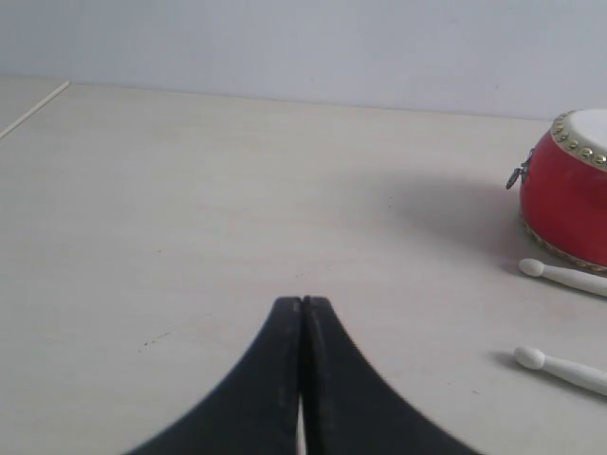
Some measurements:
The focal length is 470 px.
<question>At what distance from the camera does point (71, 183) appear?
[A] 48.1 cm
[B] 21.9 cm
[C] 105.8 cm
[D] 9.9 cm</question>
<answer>[A] 48.1 cm</answer>
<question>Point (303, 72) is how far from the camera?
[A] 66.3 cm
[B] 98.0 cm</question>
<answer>[A] 66.3 cm</answer>
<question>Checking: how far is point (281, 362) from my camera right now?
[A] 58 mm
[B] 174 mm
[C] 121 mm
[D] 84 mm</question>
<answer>[D] 84 mm</answer>
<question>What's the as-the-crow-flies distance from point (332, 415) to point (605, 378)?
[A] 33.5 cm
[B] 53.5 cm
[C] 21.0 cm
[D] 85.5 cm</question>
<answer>[A] 33.5 cm</answer>
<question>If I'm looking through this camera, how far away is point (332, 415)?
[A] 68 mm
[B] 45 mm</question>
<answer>[A] 68 mm</answer>
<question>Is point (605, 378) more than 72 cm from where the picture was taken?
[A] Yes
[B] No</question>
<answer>[B] No</answer>
